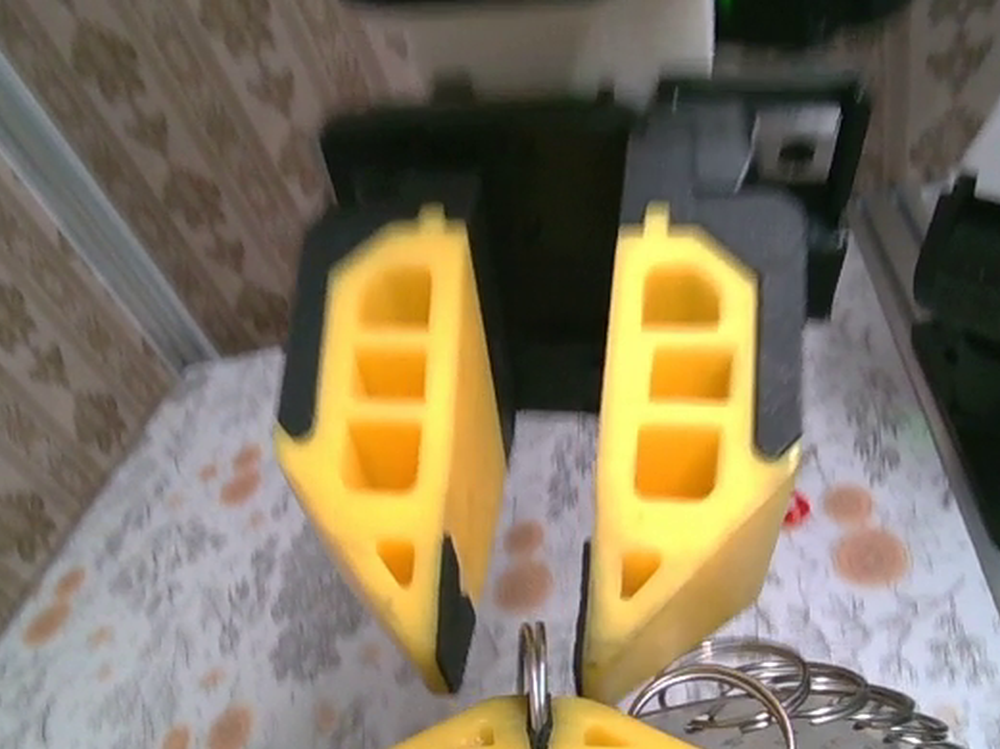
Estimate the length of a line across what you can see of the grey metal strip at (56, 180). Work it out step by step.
Actual size: about 5.5 cm
Endpoints: (38, 195), (82, 161)
Size in pixels = sqrt((82 - 38)^2 + (195 - 161)^2) = 56 px
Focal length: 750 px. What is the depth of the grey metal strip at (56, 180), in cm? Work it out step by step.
Distance from the camera = focal length * actual size / size in pixels = 750 * 5.5 / 56 = 73.7 cm
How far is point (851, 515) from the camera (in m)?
0.434
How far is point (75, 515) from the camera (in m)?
0.726
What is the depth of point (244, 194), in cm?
74.9
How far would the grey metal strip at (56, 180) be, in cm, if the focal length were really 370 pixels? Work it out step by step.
Distance from the camera = focal length * actual size / size in pixels = 370 * 5.5 / 56 = 36.3 cm
